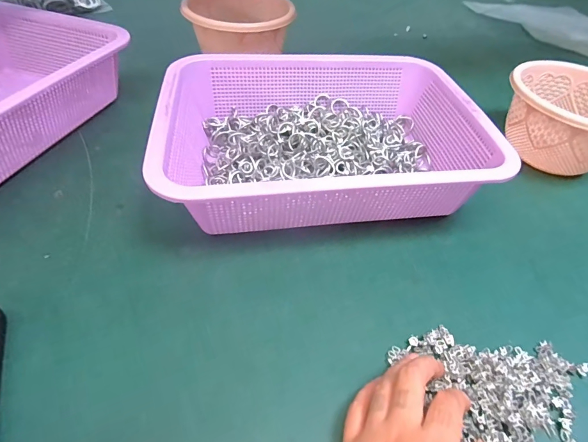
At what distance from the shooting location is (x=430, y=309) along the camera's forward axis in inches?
11.29

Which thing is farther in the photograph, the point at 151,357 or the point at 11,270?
the point at 11,270

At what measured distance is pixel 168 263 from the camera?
314 millimetres

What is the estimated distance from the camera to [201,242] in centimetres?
32.5

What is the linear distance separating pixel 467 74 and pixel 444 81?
0.234 meters

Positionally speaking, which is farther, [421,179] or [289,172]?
[289,172]

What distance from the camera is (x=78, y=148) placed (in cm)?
40.3

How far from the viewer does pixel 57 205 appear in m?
0.350

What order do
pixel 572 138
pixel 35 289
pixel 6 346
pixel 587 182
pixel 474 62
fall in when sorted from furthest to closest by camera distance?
pixel 474 62 → pixel 587 182 → pixel 572 138 → pixel 35 289 → pixel 6 346

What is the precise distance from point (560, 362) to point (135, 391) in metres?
0.289

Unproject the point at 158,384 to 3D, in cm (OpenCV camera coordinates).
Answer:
(-8.5, 10.3, 25.3)

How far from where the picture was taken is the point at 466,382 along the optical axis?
0.802 ft

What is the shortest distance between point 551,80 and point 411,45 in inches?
11.06

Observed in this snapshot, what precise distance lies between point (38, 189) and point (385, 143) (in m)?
0.346

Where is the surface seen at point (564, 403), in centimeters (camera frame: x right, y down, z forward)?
(17.9, 12.0, 24.0)

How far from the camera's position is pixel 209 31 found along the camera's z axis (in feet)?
1.489

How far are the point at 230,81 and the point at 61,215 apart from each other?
0.211 m

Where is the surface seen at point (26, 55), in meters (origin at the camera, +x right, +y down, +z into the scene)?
(-0.331, -0.208, 0.469)

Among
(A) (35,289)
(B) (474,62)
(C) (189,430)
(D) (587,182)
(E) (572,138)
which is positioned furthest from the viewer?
(B) (474,62)

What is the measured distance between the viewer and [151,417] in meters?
0.242

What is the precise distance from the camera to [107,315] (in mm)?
283

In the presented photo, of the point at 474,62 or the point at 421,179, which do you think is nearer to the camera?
the point at 421,179

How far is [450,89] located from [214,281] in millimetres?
305
